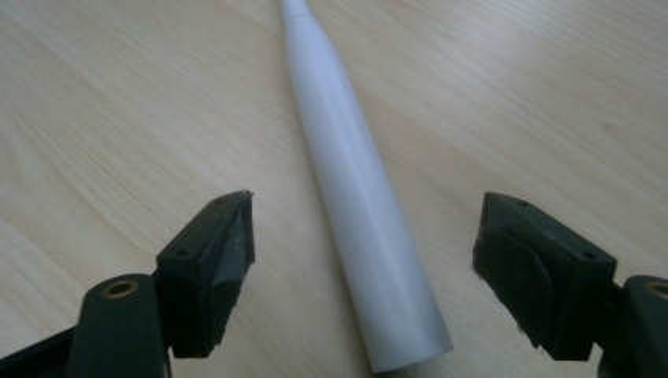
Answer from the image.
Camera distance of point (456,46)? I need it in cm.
approximately 18.9 cm
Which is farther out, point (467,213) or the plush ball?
no plush ball in view
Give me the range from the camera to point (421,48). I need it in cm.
approximately 18.6 cm
